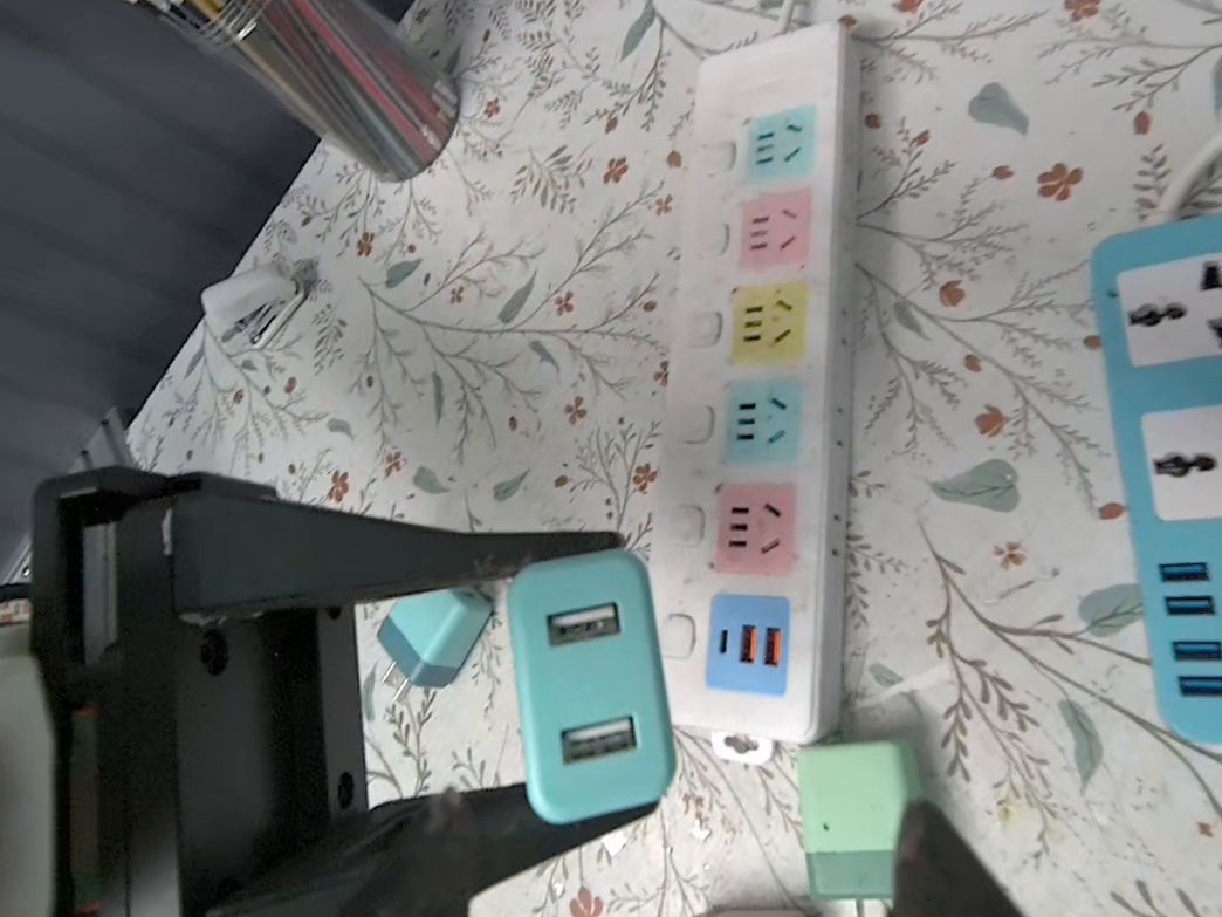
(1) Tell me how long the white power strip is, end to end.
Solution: 0.297 m.
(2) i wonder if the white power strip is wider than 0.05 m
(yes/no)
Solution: Yes.
